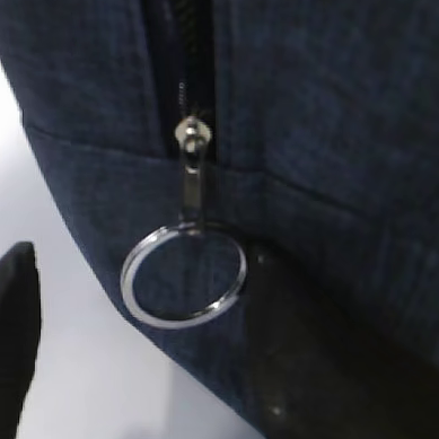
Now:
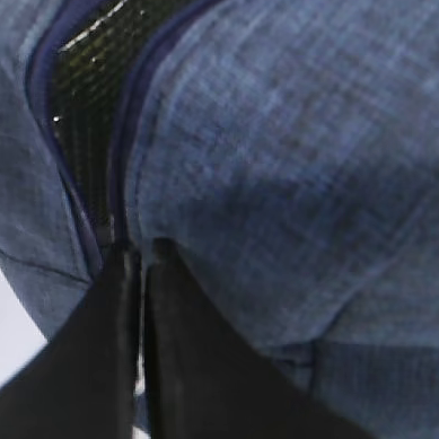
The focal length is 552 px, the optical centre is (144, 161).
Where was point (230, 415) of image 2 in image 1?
on the gripper
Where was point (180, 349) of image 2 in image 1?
on the gripper
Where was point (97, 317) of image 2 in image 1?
on the gripper
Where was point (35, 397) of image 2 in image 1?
on the gripper
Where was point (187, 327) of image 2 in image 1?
on the gripper
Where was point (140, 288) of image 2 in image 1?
on the gripper
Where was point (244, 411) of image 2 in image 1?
on the gripper
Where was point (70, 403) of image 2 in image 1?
on the gripper
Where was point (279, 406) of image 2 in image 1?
on the gripper
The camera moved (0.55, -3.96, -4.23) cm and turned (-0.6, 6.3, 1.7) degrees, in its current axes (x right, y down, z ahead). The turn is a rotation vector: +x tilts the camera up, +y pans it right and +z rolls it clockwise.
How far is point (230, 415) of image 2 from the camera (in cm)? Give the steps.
In image 1: it moves with the camera, so can't triangulate
Depth by eye ≈ 6.2 cm
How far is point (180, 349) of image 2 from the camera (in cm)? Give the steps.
In image 1: it moves with the camera, so can't triangulate
Depth by eye ≈ 7.9 cm
